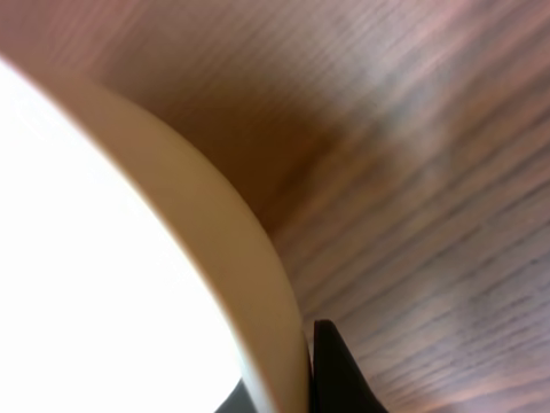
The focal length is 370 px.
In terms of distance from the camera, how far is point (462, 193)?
13.6 cm

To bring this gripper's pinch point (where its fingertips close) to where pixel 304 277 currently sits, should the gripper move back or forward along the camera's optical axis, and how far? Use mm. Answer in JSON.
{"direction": "forward", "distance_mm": 77}

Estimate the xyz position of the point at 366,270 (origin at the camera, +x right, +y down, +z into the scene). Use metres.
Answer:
(0.040, 0.028, 0.159)

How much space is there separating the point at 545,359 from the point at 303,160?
126 mm

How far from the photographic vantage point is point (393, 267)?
15.4 centimetres

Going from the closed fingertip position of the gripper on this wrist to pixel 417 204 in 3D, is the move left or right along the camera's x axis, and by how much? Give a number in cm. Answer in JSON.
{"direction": "right", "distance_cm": 5.0}

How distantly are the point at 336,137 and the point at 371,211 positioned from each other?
34mm

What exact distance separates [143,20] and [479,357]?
207mm

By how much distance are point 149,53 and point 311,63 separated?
3.07 inches

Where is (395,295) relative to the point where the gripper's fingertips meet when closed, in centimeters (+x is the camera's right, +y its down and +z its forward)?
(4.6, 0.4, 6.2)

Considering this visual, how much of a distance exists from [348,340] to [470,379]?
0.176 ft

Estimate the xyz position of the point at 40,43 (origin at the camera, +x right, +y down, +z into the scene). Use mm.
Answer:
(-120, -84, 198)

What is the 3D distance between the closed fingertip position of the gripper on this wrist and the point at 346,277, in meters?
0.073

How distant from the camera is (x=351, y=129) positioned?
0.146 m

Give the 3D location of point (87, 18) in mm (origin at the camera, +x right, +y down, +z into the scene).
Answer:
(-89, -89, 182)

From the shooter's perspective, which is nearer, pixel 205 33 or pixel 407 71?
pixel 407 71

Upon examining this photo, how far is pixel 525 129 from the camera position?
122mm

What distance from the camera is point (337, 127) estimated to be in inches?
5.84

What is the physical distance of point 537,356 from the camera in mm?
139

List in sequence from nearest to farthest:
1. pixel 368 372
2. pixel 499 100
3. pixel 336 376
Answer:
pixel 336 376 < pixel 499 100 < pixel 368 372

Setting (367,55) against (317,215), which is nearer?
(367,55)

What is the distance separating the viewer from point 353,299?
0.541 ft

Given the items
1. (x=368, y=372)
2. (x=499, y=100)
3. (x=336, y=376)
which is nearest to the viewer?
(x=336, y=376)

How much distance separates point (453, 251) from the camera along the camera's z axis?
0.467 feet

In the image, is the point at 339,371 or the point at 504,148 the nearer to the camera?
the point at 339,371

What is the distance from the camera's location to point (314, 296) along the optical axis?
0.565 ft

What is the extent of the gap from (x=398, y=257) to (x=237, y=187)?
0.078 metres
